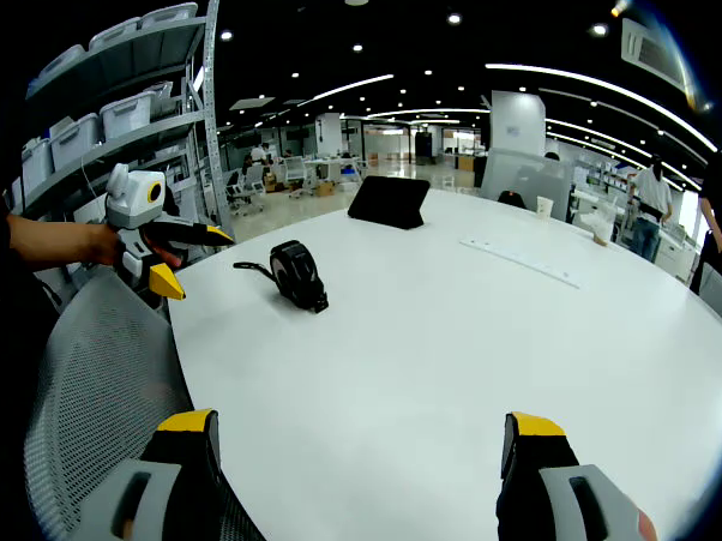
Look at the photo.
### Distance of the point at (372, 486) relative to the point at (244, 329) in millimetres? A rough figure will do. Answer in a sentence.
From the point at (244, 329) to the point at (372, 486) it is 261 millimeters.

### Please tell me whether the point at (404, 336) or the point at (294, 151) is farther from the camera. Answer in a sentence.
Depth comparison of the point at (404, 336) and the point at (294, 151): the farther is the point at (294, 151).

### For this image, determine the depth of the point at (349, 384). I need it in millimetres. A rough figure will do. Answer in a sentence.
Looking through the camera, the point at (349, 384) is about 236 millimeters away.

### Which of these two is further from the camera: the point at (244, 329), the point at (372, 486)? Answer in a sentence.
Of the point at (244, 329) and the point at (372, 486), the camera is farther from the point at (244, 329).

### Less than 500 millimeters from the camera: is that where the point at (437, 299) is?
Yes.

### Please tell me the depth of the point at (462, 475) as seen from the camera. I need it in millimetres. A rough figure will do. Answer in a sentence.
The range from the camera to the point at (462, 475) is 140 millimeters.

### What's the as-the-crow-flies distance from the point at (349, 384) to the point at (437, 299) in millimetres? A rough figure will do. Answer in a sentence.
The distance from the point at (349, 384) to the point at (437, 299) is 188 millimeters.

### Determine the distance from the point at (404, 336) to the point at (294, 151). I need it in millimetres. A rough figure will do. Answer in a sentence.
The distance from the point at (404, 336) to the point at (294, 151) is 5899 millimeters.

